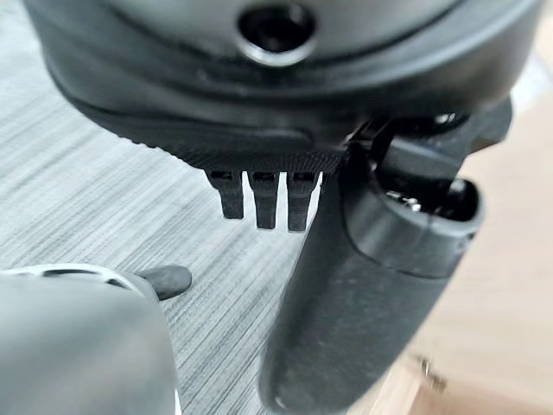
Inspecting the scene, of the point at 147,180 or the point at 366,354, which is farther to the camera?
the point at 147,180

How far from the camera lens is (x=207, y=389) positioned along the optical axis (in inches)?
20.59

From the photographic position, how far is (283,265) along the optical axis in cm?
63.2

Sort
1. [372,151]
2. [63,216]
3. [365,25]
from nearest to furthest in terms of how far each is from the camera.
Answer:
[365,25]
[372,151]
[63,216]

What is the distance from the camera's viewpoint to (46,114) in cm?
52.1

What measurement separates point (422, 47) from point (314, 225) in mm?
43

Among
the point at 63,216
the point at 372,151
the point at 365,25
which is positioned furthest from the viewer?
the point at 63,216

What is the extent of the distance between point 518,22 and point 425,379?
30.66 inches

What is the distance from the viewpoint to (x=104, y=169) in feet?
1.763

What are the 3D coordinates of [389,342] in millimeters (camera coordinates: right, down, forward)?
(25, 32, 68)

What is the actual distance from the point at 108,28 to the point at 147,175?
23.17 inches

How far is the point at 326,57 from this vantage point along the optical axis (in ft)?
0.149

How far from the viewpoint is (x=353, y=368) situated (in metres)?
0.074

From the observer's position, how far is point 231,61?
4.6cm

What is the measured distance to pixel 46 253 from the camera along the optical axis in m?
0.473

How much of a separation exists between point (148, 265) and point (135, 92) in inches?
21.75

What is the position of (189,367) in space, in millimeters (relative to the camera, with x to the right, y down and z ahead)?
(-196, 292, 519)

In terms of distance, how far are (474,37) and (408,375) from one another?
76.1 centimetres

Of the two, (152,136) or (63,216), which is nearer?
(152,136)

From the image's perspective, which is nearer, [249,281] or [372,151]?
[372,151]

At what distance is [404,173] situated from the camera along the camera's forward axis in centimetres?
6.1

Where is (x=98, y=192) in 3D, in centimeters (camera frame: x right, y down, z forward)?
(-37.8, -5.0, 52.6)

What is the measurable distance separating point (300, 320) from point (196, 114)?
5.7 centimetres
